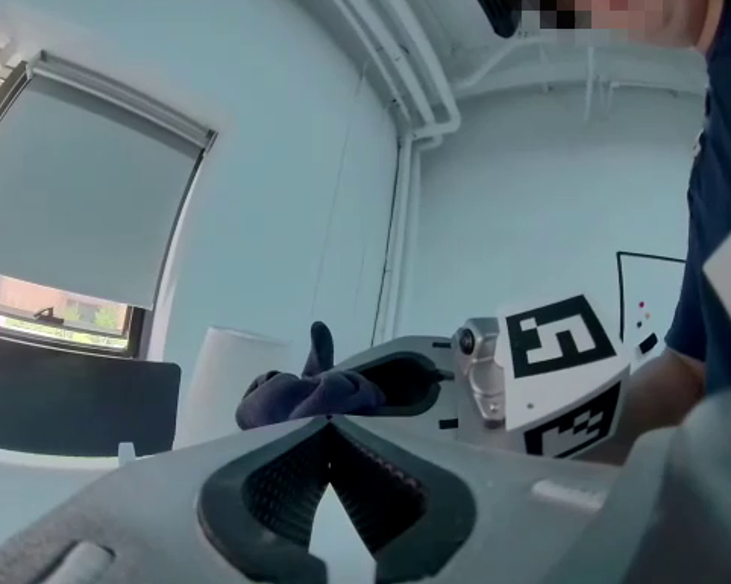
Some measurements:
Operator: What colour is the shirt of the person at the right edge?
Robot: Dark blue
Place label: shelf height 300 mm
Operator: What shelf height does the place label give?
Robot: 300 mm
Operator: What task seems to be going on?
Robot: Handling a cloth with grippers
Operator: Estimate the distance that separates the cloth at x=293, y=398 and the spot at x=223, y=375. Report lengths in cm.
Robot: It comes to 14.0 cm.
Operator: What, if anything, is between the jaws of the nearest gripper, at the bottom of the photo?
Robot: Nothing that can be seen
Operator: So how far away from us is point x=422, y=197 in this picture (cm)?
Robot: I'd say 162.5 cm.
